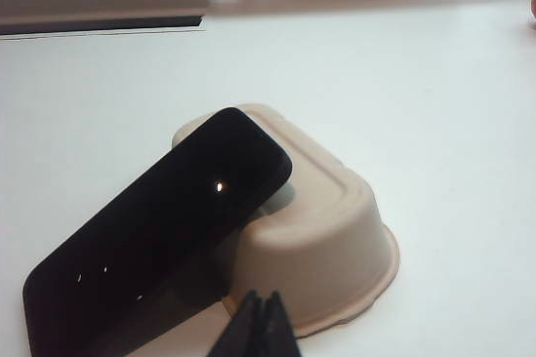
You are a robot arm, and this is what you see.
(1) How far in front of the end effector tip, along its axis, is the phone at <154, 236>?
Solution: Around 108 mm forward.
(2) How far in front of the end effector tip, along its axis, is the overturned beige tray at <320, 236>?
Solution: Around 106 mm forward.
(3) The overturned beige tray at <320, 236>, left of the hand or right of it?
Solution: Should be right.
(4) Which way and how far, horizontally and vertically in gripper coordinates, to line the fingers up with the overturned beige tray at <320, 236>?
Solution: It's 14 mm right and 81 mm down in the gripper's frame.
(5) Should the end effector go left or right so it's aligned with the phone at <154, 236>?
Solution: I'm going with left.
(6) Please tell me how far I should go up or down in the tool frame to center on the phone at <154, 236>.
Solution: The gripper's vertical error to the phone at <154, 236>, expressed in its own frame, is 84 mm down.
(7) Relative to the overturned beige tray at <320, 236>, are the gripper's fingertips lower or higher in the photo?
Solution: The gripper's fingertips are lower in the photo.
